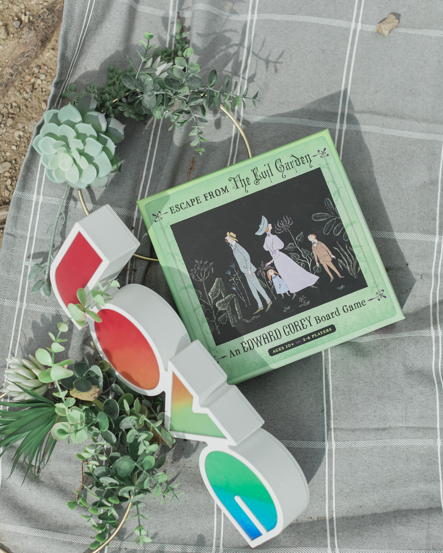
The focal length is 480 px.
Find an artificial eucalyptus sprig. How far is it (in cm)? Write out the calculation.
Pixel: (164, 91)
Endpoints: (69, 85), (256, 99)
Apparent size = √((256 - 69)² + (99 - 85)²) = 188 px
True size ≈ 19.5 cm
Depth = focal length · true size / apparent size = 480 · 19.5 / 188 = 49.8 cm
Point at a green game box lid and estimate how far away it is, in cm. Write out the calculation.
Pixel: (270, 258)
Endpoints: (139, 201), (403, 318)
Apparent size = √((403 - 139)² + (318 - 201)²) = 289 px
True size ≈ 31.0 cm
Depth = focal length · true size / apparent size = 480 · 31.0 / 289 = 51.5 cm
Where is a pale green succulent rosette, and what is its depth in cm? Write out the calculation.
Pixel: (80, 144)
Endpoints: (67, 104), (92, 185)
Apparent size = √((92 - 67)² + (185 - 104)²) = 85 px
True size ≈ 8.4 cm
Depth = focal length · true size / apparent size = 480 · 8.4 / 85 = 47.4 cm
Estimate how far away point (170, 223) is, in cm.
51.7
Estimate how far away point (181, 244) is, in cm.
51.8
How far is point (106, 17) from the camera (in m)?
0.559
